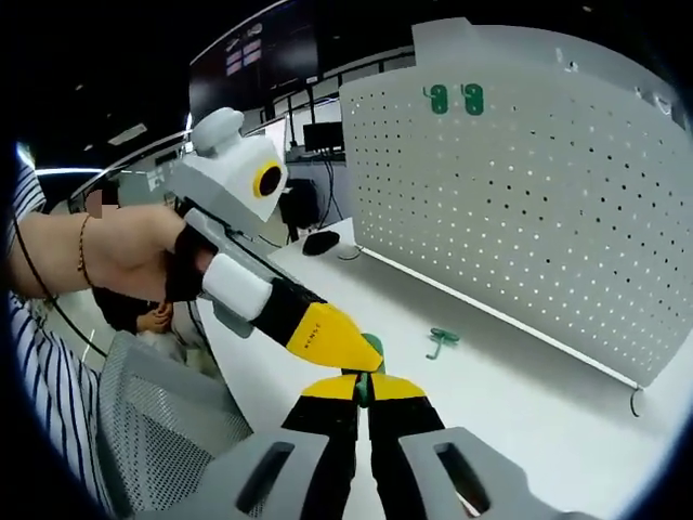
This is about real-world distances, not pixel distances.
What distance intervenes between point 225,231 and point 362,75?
4.673 metres

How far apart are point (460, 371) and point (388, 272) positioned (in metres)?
0.249

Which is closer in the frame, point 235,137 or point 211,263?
point 211,263

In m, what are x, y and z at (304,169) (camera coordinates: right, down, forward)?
(-0.666, -1.162, 2.534)

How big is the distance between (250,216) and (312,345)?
101mm

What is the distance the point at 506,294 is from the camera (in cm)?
30.0

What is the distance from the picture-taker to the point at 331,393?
0.081 metres

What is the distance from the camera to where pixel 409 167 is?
0.338 m

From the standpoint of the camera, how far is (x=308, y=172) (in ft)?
8.246

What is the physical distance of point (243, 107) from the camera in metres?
0.517

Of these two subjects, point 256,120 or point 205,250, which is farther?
point 256,120

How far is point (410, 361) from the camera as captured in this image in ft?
0.933

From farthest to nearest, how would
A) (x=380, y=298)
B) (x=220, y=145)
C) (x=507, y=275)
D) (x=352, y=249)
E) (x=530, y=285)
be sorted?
(x=352, y=249), (x=380, y=298), (x=507, y=275), (x=530, y=285), (x=220, y=145)

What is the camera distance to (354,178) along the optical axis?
447mm

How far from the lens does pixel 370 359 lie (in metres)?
0.111

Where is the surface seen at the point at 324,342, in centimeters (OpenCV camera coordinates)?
(-1.7, 3.6, 10.3)

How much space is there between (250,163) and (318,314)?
3.98 inches

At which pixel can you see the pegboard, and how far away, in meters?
(520, 195), 0.227 meters
